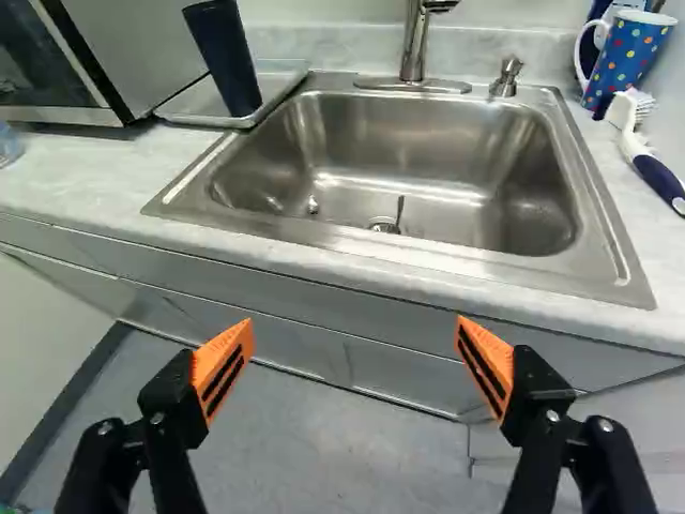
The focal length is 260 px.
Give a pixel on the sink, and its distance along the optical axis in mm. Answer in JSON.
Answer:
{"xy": [428, 258], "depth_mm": 292}

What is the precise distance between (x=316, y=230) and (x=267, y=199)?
0.280m

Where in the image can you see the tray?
(275, 87)

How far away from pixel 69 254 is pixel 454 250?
0.733 metres

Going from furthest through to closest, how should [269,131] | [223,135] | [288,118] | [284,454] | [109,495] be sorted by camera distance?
[284,454]
[288,118]
[269,131]
[223,135]
[109,495]

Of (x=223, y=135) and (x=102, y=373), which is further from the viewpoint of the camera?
(x=102, y=373)

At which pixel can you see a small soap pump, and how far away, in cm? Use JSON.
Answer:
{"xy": [508, 78], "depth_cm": 50.1}

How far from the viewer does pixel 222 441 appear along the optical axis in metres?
0.922

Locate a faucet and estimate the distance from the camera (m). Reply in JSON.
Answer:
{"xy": [415, 47], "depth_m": 0.498}

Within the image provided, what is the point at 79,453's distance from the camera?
9.1cm

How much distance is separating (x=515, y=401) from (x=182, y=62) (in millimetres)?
796

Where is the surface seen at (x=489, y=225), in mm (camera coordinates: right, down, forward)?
(308, -95, 572)

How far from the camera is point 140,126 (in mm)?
529

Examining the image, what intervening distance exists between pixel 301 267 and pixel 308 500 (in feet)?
3.010

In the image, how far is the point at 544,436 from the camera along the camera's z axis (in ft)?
0.317

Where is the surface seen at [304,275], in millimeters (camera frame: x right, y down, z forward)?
(-59, 10, 317)

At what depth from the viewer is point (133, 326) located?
3.671ft

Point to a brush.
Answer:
[655, 167]

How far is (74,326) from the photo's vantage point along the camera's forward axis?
1004 mm

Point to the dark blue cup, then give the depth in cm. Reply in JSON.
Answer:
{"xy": [227, 58], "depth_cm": 43.1}

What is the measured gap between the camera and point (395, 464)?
34.34 inches

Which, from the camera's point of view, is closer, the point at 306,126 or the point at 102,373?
the point at 306,126

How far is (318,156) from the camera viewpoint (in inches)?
27.08
